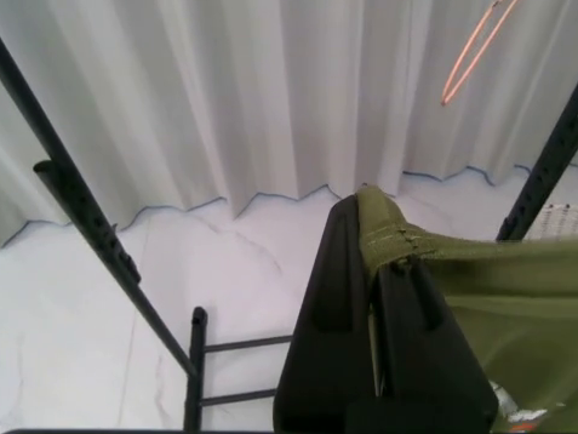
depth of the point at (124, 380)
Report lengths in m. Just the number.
1.080
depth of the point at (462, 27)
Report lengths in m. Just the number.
1.058
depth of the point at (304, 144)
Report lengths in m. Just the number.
1.305
